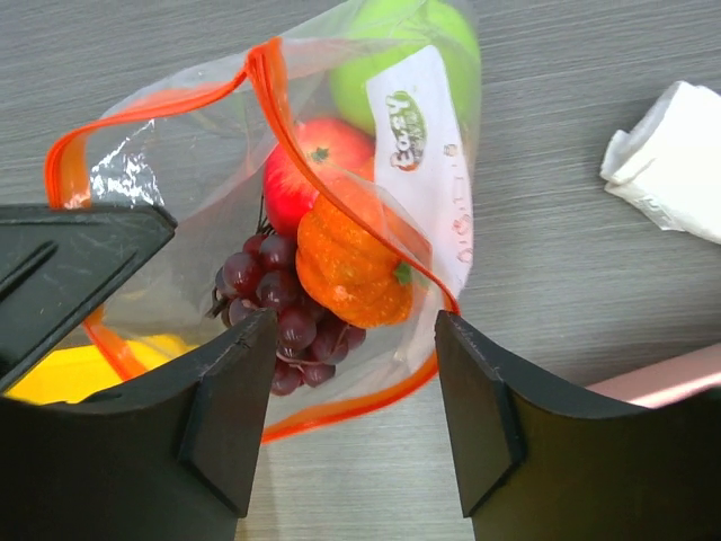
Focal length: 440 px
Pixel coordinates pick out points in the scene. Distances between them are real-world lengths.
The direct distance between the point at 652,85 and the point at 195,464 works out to 40.6 cm.
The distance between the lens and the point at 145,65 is 40.6 cm.
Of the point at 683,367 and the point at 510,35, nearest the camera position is the point at 683,367.
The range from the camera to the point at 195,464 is 7.9 cm.
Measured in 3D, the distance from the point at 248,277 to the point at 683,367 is 28.3 cm.
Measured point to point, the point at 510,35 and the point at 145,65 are 32.6 cm apart.
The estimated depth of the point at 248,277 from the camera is 22.4 cm.
